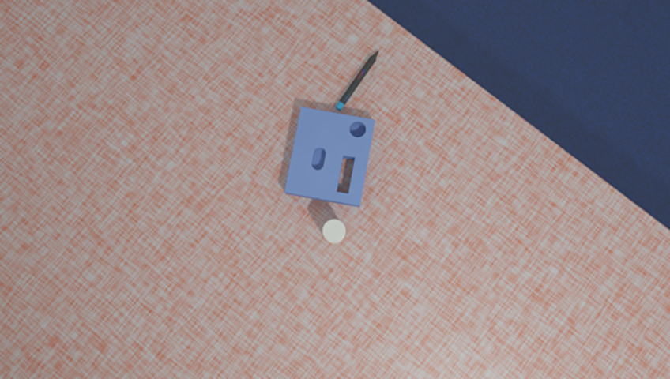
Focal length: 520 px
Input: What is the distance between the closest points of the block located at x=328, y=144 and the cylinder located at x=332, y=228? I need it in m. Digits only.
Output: 0.024
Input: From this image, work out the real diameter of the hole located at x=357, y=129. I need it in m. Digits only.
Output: 0.021
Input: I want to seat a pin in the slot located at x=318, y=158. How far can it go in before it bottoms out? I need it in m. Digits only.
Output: 0.012
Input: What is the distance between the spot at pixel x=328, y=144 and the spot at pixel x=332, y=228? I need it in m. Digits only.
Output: 0.110
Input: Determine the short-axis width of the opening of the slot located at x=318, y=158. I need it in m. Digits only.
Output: 0.015
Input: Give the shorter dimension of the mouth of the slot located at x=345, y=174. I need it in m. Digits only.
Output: 0.015
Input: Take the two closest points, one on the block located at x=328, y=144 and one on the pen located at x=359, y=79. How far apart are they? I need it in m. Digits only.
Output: 0.009
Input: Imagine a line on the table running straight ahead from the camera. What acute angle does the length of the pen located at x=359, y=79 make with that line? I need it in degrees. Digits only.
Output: 34
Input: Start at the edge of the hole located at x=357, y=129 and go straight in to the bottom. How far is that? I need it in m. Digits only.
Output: 0.017
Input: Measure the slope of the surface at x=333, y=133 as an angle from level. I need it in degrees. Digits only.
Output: 0
